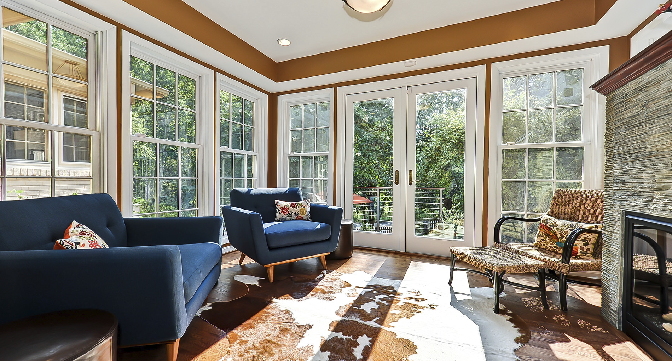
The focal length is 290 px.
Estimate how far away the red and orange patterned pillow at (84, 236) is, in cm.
154.5
